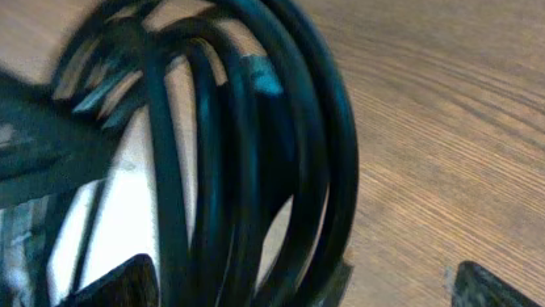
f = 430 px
What distance is the surface at 460,0 from the camera at? Give it in cm.
About 30.7 centimetres.

the depth at the surface at 107,264? Give it in cm.
Estimated at 37.6 centimetres.

Please determine whether the surface at 474,269 is closer to the camera than the surface at 527,221. Answer yes or no.
yes

